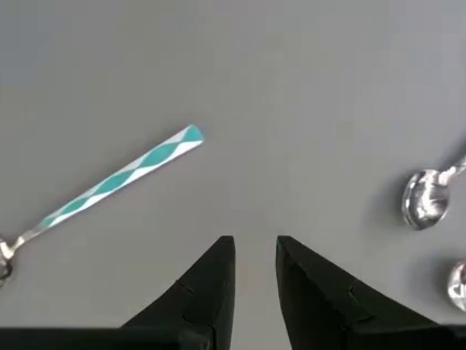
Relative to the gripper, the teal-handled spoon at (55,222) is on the left.
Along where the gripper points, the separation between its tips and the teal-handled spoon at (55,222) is 0.116 meters.
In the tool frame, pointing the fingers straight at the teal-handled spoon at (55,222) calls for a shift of 0.125 meters to the left and 0.045 meters down.
